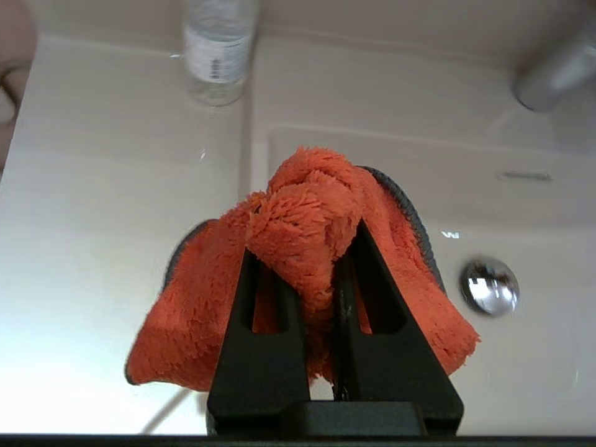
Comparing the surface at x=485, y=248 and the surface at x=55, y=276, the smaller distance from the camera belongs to the surface at x=55, y=276.
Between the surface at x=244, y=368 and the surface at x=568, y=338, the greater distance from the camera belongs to the surface at x=568, y=338.
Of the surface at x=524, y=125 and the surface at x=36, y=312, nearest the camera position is the surface at x=36, y=312.
